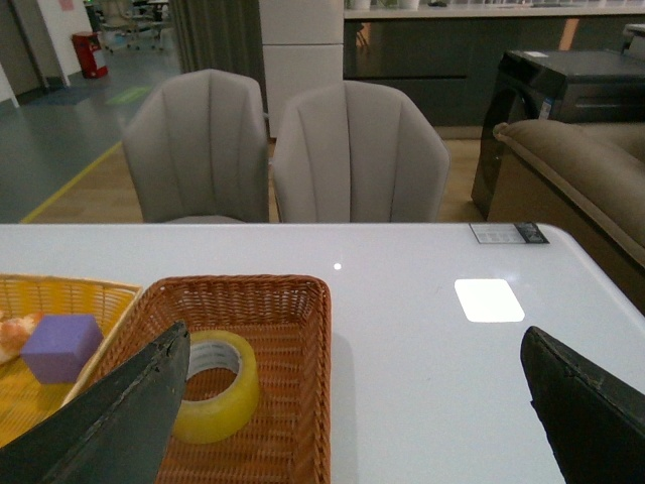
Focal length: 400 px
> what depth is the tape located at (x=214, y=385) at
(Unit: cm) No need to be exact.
47 centimetres
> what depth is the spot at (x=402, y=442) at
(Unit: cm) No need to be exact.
43 centimetres
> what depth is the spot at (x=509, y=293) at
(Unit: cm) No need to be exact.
65 centimetres
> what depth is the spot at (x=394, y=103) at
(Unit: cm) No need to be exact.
101 centimetres
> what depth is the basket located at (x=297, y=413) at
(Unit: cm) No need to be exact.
44 centimetres
